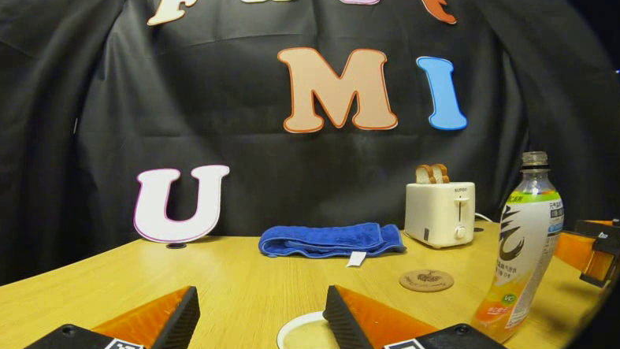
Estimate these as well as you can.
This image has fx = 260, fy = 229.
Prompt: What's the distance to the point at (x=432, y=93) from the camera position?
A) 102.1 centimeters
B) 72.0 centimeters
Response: B) 72.0 centimeters

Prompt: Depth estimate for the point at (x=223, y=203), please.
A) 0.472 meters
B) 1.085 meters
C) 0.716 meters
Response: C) 0.716 meters

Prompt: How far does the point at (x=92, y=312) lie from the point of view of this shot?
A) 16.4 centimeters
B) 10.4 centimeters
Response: A) 16.4 centimeters

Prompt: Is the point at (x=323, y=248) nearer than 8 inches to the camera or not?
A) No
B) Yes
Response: A) No

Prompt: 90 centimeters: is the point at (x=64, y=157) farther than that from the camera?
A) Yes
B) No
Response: B) No

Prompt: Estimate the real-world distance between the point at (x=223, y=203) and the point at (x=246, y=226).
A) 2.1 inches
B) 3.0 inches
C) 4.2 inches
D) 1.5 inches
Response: C) 4.2 inches

